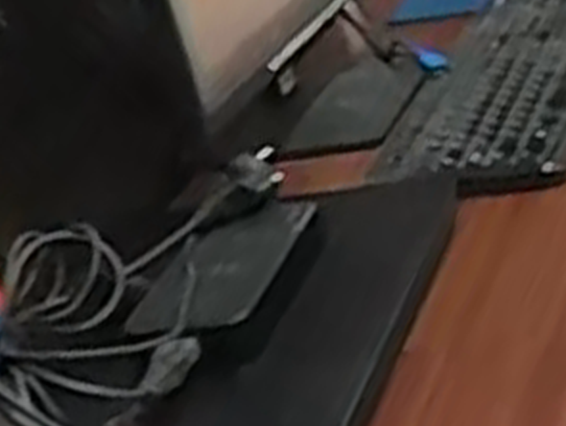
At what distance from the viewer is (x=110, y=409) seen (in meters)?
0.717

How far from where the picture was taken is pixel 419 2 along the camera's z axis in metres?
1.432

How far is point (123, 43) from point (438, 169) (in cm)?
23.7

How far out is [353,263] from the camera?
88.5 centimetres

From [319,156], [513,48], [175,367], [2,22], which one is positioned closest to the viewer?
[175,367]

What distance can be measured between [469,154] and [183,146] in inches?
8.52

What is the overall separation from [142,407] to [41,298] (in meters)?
0.136

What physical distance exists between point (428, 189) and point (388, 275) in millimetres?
74

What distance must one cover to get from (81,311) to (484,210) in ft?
0.944

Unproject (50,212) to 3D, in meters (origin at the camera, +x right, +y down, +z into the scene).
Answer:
(-0.160, 0.000, 0.983)

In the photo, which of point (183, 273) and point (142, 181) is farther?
point (142, 181)

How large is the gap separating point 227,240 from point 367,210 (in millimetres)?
98

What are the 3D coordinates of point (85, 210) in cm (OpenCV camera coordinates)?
(-13.9, -0.2, 100.0)

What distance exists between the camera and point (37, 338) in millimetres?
758

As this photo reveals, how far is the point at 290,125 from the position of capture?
1119mm

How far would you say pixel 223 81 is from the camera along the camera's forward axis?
109.3cm

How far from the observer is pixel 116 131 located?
101.1 cm

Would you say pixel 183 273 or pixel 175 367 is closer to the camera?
pixel 175 367

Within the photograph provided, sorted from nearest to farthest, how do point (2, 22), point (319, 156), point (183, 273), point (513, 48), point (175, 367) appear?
point (175, 367) < point (183, 273) < point (2, 22) < point (319, 156) < point (513, 48)

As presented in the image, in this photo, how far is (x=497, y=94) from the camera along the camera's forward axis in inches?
42.93

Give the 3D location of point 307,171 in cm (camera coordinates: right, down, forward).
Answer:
(1.9, -3.1, 103.3)

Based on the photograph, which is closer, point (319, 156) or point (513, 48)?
point (319, 156)

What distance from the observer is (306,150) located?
1.080 m
